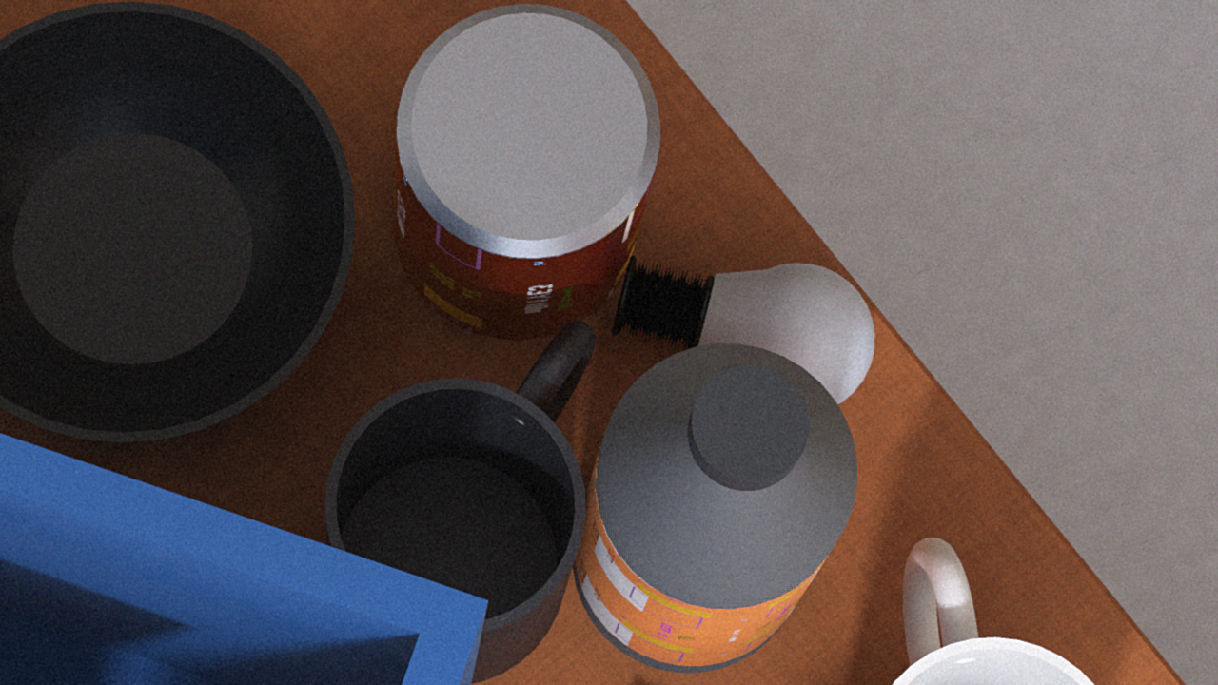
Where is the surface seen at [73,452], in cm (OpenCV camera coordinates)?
(-16.0, 3.3, 121.3)

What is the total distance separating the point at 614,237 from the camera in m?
1.141

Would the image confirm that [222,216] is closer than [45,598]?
No

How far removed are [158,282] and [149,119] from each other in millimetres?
50

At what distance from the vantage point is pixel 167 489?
3.978ft

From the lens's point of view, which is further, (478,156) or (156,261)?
(156,261)

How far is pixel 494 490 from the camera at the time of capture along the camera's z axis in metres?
1.215

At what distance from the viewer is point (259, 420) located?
1.219 m

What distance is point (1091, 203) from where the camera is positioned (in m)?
1.945

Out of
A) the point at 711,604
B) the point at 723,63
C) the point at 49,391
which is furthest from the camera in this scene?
the point at 723,63

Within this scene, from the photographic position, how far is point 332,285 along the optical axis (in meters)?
1.191

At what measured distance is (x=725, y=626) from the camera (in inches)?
44.24

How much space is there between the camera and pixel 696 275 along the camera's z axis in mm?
1210

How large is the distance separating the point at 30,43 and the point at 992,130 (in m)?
0.827

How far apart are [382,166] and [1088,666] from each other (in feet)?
0.861

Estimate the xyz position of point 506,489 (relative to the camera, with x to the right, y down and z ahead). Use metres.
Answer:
(-0.031, 0.044, 1.215)

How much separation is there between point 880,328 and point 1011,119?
2.397ft
